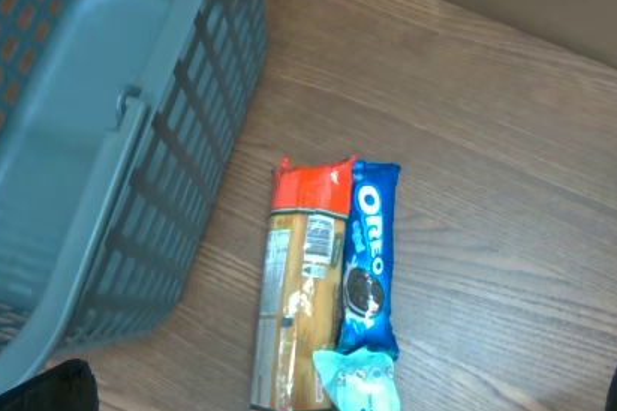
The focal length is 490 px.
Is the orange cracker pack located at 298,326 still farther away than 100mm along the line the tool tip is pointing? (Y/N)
Y
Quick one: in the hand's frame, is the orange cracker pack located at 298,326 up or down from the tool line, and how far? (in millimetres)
203 down
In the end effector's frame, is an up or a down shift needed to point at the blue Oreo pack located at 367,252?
down
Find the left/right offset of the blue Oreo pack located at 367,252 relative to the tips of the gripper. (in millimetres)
22 right
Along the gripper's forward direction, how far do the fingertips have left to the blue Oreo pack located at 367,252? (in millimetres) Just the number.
329
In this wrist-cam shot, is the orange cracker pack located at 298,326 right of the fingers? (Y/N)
N
